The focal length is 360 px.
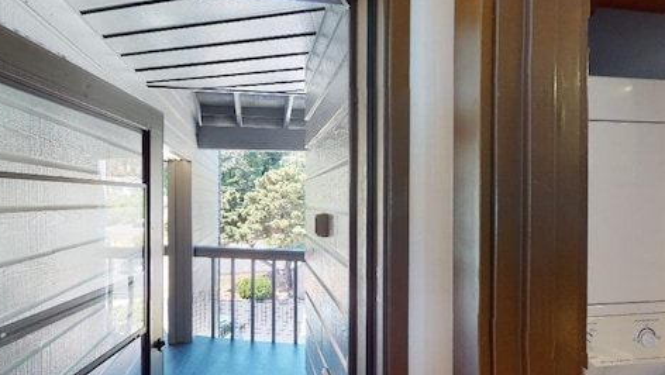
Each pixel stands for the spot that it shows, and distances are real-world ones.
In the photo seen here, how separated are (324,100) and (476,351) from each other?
36.2 inches

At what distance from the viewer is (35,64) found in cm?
106

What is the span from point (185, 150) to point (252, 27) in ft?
8.57

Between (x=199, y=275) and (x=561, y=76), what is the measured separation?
440cm

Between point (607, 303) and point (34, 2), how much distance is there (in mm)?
2042

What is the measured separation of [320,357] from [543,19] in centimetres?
115

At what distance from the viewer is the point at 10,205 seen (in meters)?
0.99

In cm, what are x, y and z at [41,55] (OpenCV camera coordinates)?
(-93, -42, 108)

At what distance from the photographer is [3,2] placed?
42.9 inches

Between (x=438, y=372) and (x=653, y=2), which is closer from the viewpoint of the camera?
(x=438, y=372)

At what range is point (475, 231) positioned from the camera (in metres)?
0.53

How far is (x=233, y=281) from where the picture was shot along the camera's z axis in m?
3.83

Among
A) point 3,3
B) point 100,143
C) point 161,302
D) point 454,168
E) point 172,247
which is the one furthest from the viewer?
point 172,247

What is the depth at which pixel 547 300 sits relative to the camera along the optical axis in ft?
1.67

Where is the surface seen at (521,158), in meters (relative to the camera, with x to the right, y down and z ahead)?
(0.25, -0.04, 0.51)

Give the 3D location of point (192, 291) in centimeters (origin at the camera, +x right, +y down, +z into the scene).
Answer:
(-151, 111, 368)

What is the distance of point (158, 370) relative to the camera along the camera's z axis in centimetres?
188

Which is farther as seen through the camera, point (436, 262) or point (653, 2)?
point (653, 2)

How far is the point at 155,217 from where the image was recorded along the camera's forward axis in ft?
6.05

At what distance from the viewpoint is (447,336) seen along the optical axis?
22.7 inches

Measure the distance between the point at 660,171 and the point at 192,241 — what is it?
12.3 ft

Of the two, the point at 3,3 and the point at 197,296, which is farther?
the point at 197,296

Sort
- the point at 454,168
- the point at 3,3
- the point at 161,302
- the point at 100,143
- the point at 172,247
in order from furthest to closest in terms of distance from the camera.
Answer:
the point at 172,247
the point at 161,302
the point at 100,143
the point at 3,3
the point at 454,168
